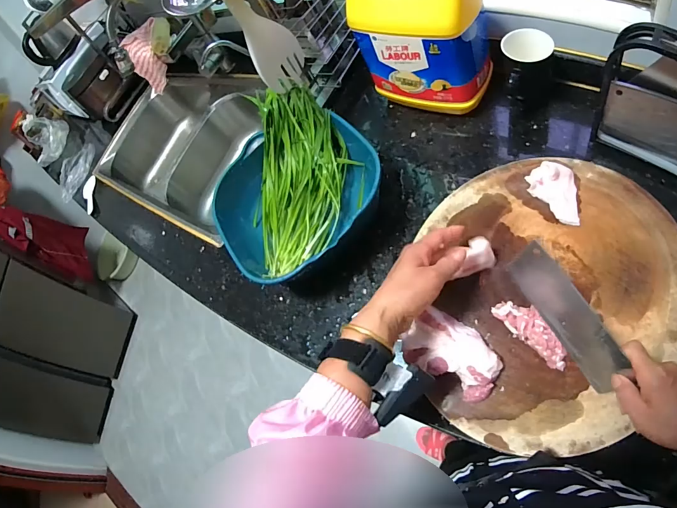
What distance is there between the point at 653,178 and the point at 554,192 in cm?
17.9

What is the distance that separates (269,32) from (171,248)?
0.46 metres

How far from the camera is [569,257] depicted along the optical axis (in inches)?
16.28

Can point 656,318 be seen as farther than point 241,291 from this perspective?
No

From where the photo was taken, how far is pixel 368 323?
0.35 metres

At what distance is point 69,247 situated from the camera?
5.318ft

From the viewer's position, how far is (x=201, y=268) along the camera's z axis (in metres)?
0.71

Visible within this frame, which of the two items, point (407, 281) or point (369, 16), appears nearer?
point (407, 281)

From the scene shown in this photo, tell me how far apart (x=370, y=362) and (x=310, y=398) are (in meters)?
0.06

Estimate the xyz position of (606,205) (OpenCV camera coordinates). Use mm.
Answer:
(337, -57, 409)

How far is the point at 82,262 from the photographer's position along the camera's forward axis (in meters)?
1.71

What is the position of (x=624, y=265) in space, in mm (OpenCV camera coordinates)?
(339, 21, 380)

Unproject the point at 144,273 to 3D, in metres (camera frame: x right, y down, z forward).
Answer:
(-1.103, 0.126, 2.014)

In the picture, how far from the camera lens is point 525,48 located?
1.486ft

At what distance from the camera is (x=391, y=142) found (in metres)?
0.63

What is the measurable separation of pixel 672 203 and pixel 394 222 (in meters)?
0.43

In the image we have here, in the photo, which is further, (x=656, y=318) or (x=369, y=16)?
(x=369, y=16)

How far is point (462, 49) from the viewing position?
0.46 meters

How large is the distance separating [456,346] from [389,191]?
0.960 feet

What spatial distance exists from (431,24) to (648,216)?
38.1cm

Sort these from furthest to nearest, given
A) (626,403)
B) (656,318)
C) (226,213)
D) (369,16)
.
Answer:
(226,213)
(369,16)
(656,318)
(626,403)

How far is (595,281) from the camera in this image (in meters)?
0.39

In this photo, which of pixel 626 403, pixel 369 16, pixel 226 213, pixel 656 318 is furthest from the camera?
pixel 226 213
